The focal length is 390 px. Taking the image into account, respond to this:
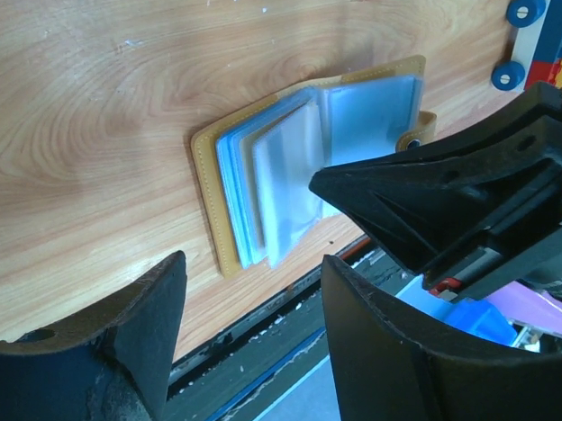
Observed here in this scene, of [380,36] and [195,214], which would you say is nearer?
[195,214]

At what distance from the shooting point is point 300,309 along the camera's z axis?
1.141 feet

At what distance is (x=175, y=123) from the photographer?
0.18 metres

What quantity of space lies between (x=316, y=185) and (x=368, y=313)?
0.14m

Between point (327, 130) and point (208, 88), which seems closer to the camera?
point (208, 88)

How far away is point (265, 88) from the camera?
20.6cm

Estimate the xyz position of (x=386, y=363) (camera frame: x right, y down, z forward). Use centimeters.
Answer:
(2.0, 3.0, 7.6)

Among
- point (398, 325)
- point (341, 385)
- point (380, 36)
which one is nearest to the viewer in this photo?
point (398, 325)

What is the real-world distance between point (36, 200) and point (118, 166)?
35mm

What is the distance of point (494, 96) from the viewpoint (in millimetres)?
447

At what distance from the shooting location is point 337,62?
23.6cm

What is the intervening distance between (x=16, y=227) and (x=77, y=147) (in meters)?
0.04

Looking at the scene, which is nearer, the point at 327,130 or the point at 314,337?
the point at 327,130

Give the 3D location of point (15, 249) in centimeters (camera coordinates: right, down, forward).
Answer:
(-10.7, 1.6, 14.9)

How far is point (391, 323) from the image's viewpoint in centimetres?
8.3

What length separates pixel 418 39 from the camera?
0.29 m

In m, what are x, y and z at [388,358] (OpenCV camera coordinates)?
(0.021, 0.028, 0.076)

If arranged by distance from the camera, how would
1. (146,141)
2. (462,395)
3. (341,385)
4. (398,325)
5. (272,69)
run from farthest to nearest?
(272,69), (146,141), (341,385), (398,325), (462,395)

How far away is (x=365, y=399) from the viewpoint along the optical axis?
9.1cm

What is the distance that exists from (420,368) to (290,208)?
0.599ft

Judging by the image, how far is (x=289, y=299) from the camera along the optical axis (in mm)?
335

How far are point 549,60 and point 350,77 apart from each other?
270mm

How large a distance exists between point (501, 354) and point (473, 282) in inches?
5.82
